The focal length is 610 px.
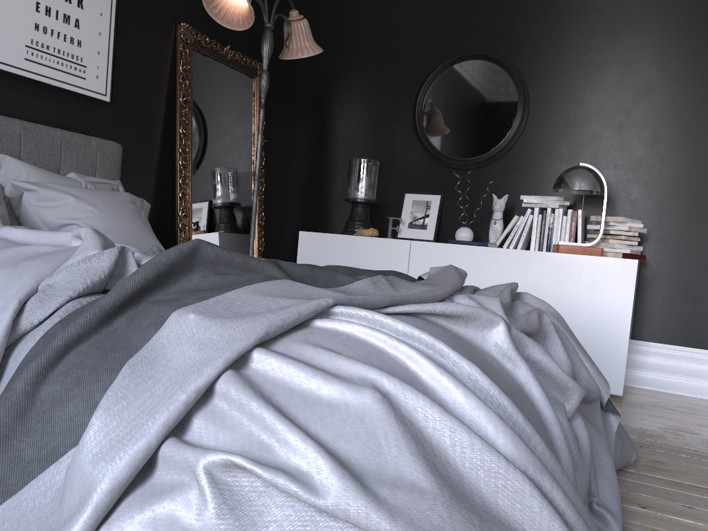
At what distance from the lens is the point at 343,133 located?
209 inches

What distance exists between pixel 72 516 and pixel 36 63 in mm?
2966

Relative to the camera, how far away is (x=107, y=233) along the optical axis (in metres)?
2.77

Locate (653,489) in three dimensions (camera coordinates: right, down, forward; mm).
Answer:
(1145, 812, 2346)

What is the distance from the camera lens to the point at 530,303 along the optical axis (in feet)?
7.97

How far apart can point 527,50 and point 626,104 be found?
835 mm

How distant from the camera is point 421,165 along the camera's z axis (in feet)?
16.4

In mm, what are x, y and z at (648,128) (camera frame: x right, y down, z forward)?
(2045, -1039, 4262)

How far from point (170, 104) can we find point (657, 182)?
337 centimetres

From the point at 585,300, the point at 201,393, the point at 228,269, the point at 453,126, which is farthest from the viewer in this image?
the point at 453,126

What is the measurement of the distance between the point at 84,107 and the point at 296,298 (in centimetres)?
275

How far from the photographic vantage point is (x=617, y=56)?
4341 mm

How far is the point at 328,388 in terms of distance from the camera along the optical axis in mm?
1040

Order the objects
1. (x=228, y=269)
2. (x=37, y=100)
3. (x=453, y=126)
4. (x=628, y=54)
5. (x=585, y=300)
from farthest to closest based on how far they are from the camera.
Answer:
(x=453, y=126), (x=628, y=54), (x=585, y=300), (x=37, y=100), (x=228, y=269)

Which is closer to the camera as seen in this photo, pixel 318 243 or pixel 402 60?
pixel 318 243

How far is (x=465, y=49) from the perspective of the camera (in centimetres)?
482

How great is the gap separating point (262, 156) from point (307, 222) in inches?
31.1

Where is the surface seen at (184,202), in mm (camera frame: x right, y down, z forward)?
(-1141, -505, 4136)

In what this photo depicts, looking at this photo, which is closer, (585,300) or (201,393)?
(201,393)

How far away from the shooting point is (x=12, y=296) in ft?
4.77

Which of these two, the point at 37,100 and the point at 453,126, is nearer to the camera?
the point at 37,100

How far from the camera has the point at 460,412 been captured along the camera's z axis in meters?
1.14

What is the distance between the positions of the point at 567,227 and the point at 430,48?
6.16 feet
